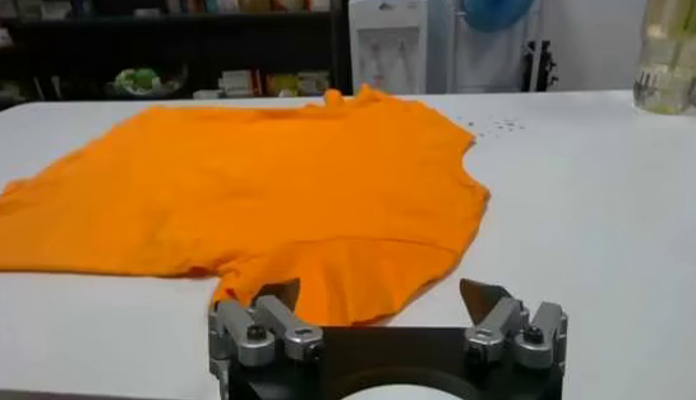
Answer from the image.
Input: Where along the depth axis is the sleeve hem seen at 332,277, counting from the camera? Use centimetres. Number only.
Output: 32.4
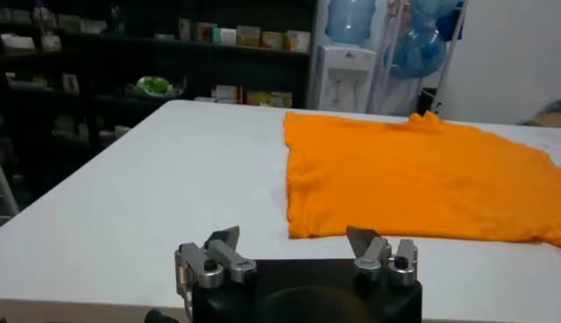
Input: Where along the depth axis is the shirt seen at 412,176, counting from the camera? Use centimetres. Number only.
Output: 46.9
